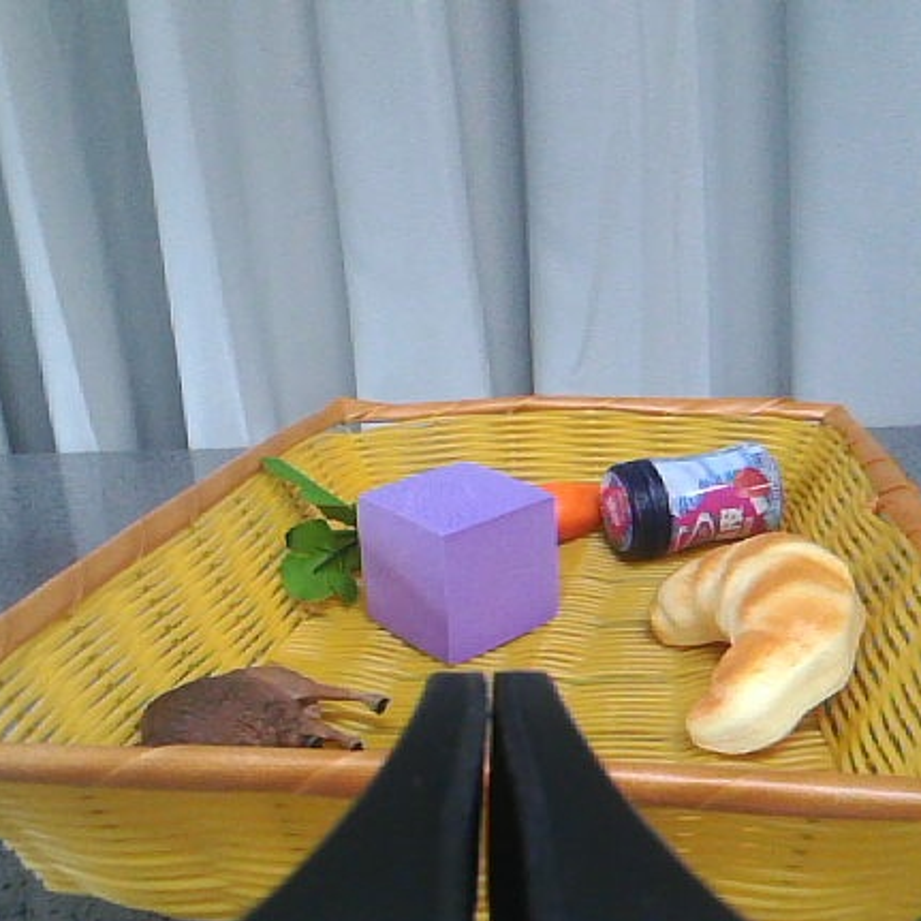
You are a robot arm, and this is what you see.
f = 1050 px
[request] From the camera's view, does the small bottle sit to the right or to the left of the brown toy animal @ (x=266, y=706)?
[reply] Right
[request] Across the image, toward the purple cube @ (x=460, y=535), which way does the small bottle need to go? Left or right?
[reply] Left
[request] Which way must the purple cube @ (x=460, y=535) move to reach the croissant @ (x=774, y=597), left or right?
[reply] Right
[request] Does sliding the small bottle across to the yellow basket @ (x=834, y=834) bring it closer to the camera or take it farther from the camera?
[reply] Closer
[request] Relative to the yellow basket @ (x=834, y=834), tell me if the purple cube @ (x=460, y=535) is right or left in the image.
[reply] Left
[request] compared to the yellow basket @ (x=834, y=834), is the purple cube @ (x=460, y=535) farther from or closer to the camera?
[reply] Farther
[request] To place the brown toy animal at the purple cube @ (x=460, y=535), would a person move it down or up in the picture?
[reply] Up
[request] To be placed on the purple cube @ (x=460, y=535), does the yellow basket @ (x=834, y=834) have to go down or up in the frame?
[reply] Up
